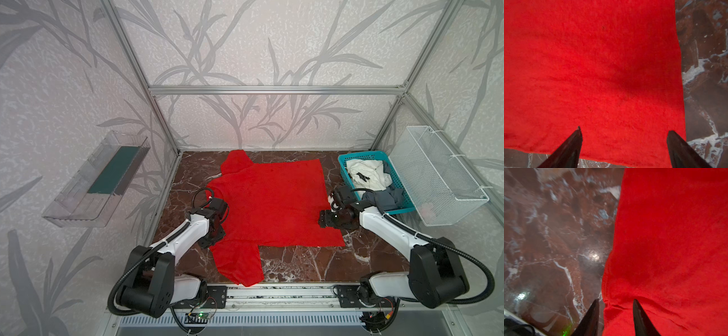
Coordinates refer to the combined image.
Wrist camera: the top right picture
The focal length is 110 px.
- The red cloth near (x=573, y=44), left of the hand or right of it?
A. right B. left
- B
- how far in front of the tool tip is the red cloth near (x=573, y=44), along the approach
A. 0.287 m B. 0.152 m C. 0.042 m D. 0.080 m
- D
